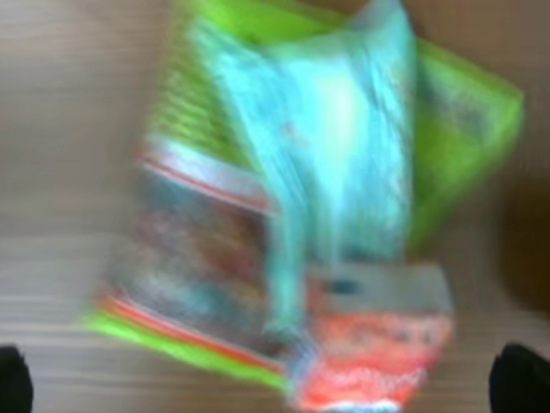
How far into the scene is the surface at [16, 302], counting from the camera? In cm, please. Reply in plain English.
From where the picture was taken, the surface at [16, 302] is about 25.7 centimeters away.
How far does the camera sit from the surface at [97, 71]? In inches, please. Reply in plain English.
The depth of the surface at [97, 71] is 8.4 inches.
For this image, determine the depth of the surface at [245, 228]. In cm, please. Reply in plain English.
Relative to the camera, the surface at [245, 228] sits at a depth of 21.7 centimeters.
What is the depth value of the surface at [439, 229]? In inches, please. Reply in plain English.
Looking through the camera, the surface at [439, 229] is about 9.3 inches away.
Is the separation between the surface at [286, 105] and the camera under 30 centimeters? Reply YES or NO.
YES
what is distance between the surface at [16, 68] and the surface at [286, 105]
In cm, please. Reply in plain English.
The surface at [286, 105] lies at a distance from the surface at [16, 68] of about 12.0 centimeters.
